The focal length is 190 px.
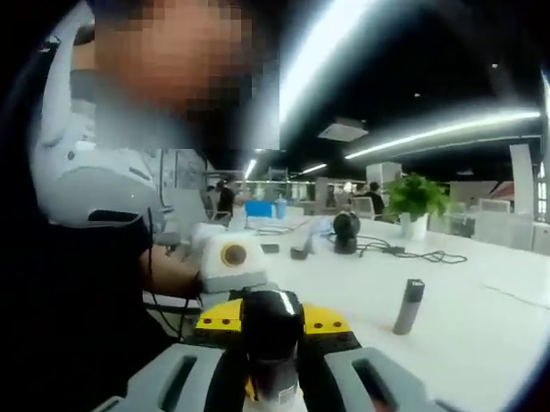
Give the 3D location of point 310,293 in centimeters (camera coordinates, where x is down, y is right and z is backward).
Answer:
(16.7, 6.6, -32.7)

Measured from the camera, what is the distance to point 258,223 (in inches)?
47.93

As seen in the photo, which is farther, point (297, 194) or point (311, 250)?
point (297, 194)

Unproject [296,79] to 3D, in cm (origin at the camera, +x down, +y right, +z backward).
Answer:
(-180.3, 29.4, -224.0)

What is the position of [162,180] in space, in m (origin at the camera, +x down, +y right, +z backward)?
(-0.416, -1.767, -2.589)

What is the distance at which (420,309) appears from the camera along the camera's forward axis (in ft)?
0.69

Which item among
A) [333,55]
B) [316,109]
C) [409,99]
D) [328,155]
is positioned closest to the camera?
[333,55]

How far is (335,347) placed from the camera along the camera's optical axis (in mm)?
57

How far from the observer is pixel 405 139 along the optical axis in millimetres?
3257

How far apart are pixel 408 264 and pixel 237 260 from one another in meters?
0.50

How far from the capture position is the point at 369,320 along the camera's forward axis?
0.22 m

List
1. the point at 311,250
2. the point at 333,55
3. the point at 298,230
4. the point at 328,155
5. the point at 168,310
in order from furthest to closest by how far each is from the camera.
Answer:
the point at 328,155 → the point at 333,55 → the point at 298,230 → the point at 311,250 → the point at 168,310

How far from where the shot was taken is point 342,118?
3351 millimetres

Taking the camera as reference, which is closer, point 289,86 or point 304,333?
point 304,333

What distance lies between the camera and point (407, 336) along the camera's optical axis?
0.16 m

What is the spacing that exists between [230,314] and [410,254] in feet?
2.12

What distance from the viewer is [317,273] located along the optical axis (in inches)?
16.87

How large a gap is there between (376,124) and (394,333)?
4124 millimetres

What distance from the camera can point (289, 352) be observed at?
7.9cm

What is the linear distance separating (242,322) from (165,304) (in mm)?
425

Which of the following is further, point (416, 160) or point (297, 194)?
point (297, 194)

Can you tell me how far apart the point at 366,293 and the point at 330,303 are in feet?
0.28

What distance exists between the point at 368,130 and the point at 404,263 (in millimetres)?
3905
